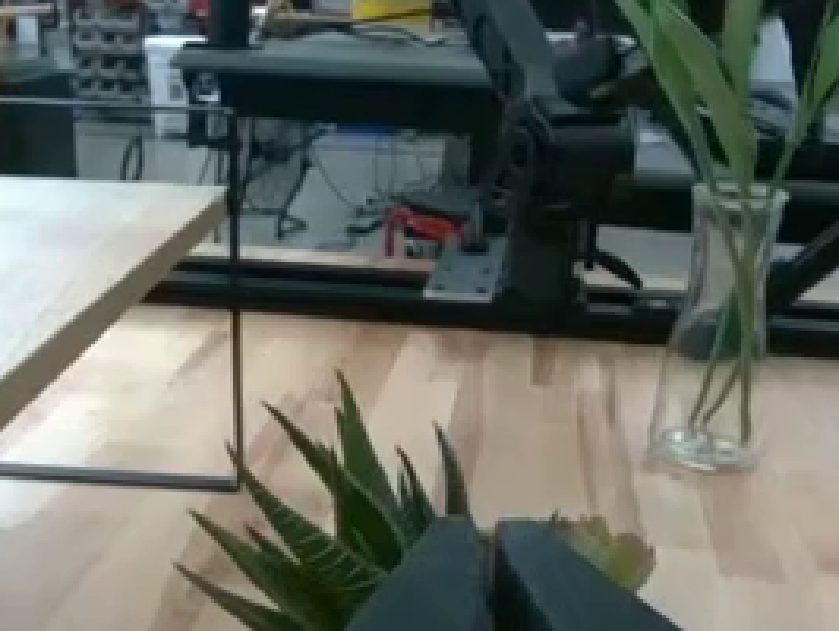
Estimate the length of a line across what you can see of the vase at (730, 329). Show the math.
True span ≈ 4.6 cm
Opposite edges: (677, 323), (765, 333)
Span in the image = √((765 - 677)² + (333 - 323)²) = 89 px
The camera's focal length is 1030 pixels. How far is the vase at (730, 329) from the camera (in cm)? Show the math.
Depth = focal length · true span / span in the image = 1030 · 4.6 / 89 = 53.2 cm
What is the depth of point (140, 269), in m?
0.322
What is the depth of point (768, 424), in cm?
63.0
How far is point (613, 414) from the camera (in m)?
0.633
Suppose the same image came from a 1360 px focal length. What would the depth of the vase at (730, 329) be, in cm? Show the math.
Depth = focal length · true span / span in the image = 1360 · 4.6 / 89 = 70.3 cm
